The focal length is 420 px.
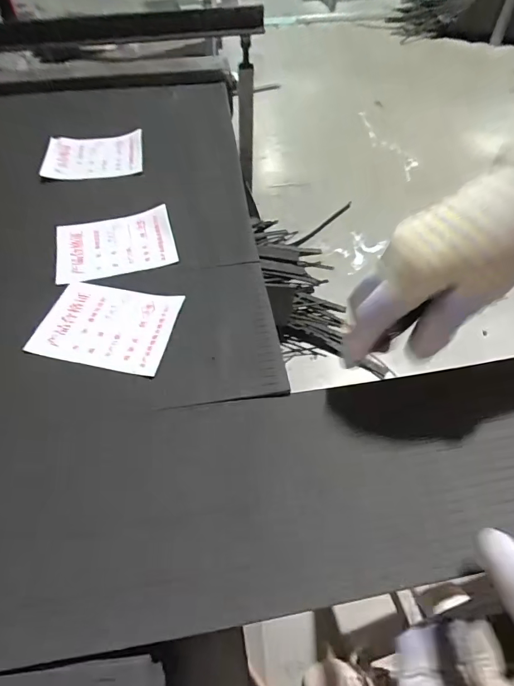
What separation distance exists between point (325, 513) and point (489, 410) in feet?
0.468

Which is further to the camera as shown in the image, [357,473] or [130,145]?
[130,145]

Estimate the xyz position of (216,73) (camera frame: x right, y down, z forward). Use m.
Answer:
(-0.055, -0.359, 0.565)

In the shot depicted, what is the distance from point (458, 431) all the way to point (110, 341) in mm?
263

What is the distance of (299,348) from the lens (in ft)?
4.811

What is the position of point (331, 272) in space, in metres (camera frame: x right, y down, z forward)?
(0.295, -0.279, 1.677)

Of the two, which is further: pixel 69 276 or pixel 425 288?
pixel 69 276

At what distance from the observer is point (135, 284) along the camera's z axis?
36.4 cm

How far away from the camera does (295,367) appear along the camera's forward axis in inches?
57.94

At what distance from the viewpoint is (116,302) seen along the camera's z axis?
0.351m

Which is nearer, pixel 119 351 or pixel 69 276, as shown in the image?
pixel 119 351

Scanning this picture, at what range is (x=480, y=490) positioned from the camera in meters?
0.270

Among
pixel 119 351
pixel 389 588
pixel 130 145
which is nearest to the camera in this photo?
pixel 389 588

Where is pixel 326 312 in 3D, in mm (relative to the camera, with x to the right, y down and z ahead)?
(252, -110, 1539)

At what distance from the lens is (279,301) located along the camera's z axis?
4.770 feet

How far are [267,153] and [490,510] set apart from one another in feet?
7.038

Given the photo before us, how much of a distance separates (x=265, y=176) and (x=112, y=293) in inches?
75.98

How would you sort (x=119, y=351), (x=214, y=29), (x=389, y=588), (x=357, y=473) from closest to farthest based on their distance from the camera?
1. (x=389, y=588)
2. (x=357, y=473)
3. (x=119, y=351)
4. (x=214, y=29)

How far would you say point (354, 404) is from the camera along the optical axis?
304 millimetres

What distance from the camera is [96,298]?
35.4 centimetres

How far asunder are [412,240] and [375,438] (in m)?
0.132

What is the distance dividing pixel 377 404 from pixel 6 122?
570 millimetres

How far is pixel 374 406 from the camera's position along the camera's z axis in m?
0.303
